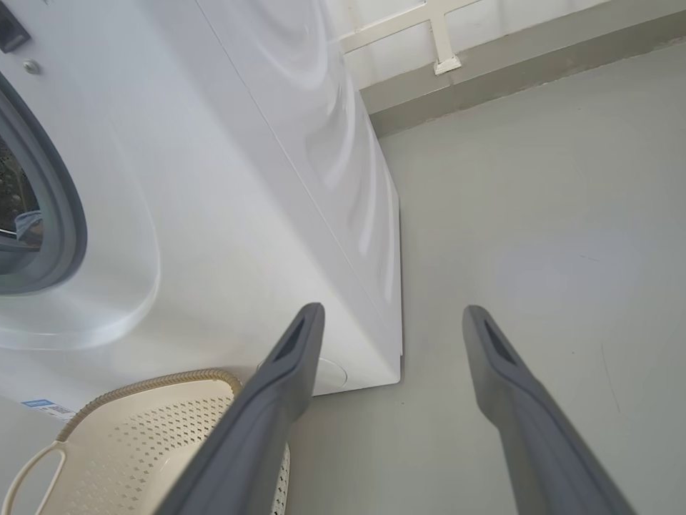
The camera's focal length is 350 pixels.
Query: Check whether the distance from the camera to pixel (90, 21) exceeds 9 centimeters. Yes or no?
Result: Yes
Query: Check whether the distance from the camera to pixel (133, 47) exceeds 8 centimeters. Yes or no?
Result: Yes
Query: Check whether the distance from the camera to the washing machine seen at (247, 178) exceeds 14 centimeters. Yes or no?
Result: Yes
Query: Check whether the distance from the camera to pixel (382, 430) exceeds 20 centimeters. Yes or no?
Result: Yes
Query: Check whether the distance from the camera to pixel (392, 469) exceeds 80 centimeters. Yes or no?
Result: No
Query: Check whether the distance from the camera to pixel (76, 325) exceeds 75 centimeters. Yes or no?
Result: No
